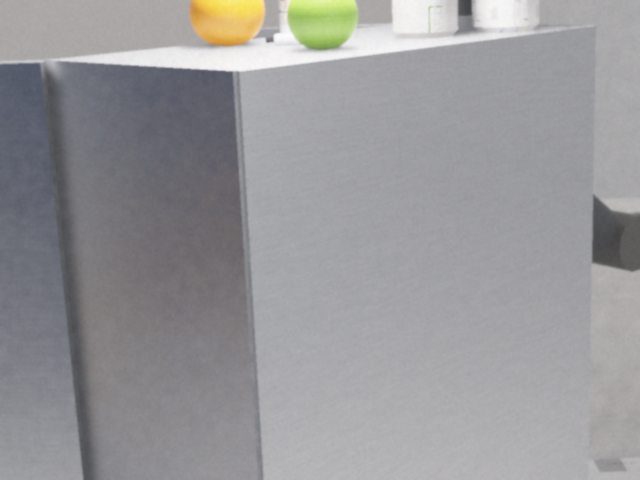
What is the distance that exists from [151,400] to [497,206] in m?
0.378

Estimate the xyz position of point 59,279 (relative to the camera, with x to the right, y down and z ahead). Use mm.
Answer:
(-248, 38, 1056)

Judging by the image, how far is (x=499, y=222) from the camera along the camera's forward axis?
1.086 m

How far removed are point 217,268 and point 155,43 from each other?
3432 millimetres

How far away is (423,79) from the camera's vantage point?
0.976 metres

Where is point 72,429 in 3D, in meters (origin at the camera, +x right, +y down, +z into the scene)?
(-0.244, 0.187, 1.094)

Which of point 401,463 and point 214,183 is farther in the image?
point 401,463

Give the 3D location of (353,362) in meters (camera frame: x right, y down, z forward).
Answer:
(0.029, 0.106, 0.965)

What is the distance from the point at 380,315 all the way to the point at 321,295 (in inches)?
3.13

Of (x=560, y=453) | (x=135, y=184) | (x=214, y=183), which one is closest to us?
(x=214, y=183)

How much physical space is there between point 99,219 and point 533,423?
1.668 ft

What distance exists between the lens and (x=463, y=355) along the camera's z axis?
107.6 cm

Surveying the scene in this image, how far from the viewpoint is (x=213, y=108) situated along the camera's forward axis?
0.854 m

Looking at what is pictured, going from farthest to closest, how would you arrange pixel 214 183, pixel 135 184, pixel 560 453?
pixel 560 453
pixel 135 184
pixel 214 183

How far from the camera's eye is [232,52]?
1012 mm

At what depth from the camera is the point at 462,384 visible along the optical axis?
1081 millimetres

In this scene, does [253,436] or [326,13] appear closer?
[253,436]

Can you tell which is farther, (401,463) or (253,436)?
(401,463)

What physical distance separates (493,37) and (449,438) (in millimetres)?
388

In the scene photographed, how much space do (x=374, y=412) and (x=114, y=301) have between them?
257mm

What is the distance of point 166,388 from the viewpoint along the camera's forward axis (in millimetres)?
980

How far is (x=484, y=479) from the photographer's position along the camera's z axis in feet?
3.712

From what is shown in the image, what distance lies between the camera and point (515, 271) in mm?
1117
